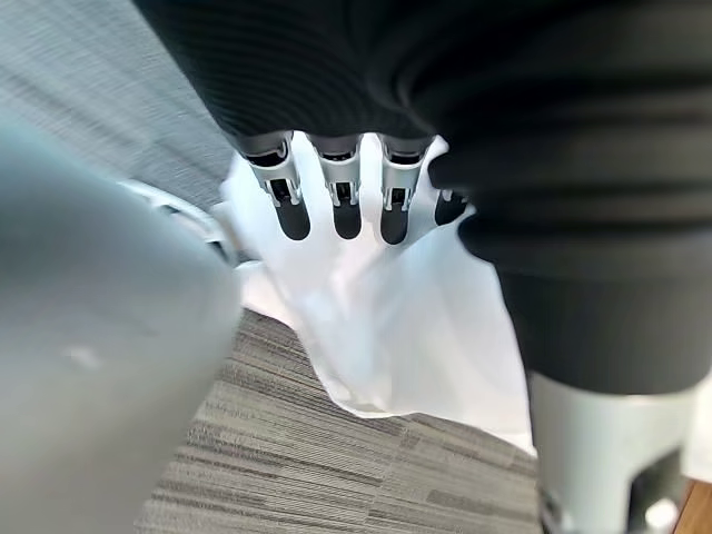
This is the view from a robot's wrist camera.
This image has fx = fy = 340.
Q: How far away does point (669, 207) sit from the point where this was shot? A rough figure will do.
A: ~2 inches
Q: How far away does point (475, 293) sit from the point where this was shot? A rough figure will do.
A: ~5 inches
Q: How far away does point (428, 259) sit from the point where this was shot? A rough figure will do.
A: ~6 inches
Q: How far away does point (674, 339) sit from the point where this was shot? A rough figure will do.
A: ~2 inches
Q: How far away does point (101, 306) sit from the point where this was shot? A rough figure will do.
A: ~6 inches
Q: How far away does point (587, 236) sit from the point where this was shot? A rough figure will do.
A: ~2 inches
